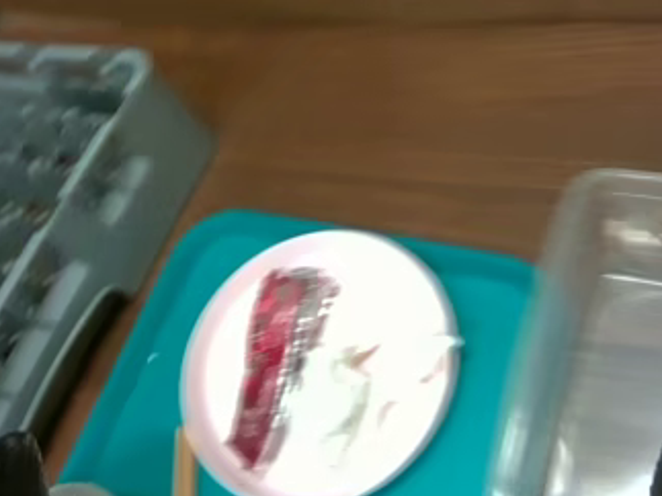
distance camera to the surface at [578, 341]: 39.1 cm
the surface at [595, 15] z-depth: 50.3 cm
the surface at [181, 306] camera depth: 51.7 cm
the surface at [271, 128] distance from lens: 58.2 cm
the surface at [503, 173] depth: 47.6 cm
the surface at [324, 464] camera distance: 41.2 cm
